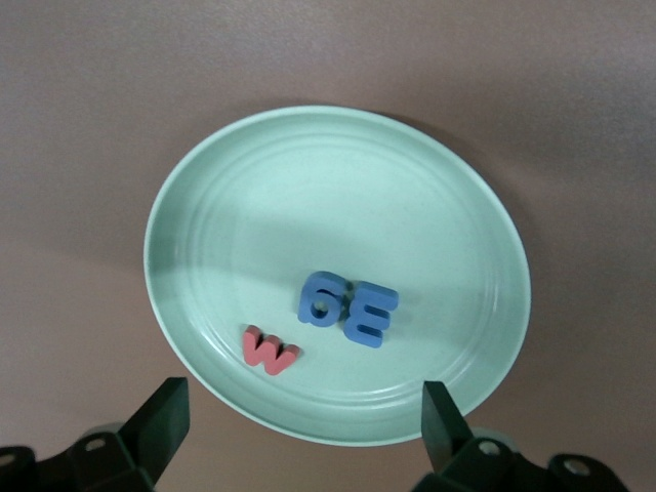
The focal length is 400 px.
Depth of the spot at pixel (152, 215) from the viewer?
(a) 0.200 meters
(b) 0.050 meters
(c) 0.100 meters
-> (a)
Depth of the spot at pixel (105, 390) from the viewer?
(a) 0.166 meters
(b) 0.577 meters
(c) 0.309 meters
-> (c)
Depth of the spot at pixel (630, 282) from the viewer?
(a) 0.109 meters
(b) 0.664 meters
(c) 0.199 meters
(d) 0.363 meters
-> (c)
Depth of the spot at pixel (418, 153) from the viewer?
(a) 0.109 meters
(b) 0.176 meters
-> (b)
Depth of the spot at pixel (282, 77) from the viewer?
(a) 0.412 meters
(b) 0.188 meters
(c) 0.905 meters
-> (b)
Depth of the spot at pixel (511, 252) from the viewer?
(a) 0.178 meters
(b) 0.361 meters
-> (a)
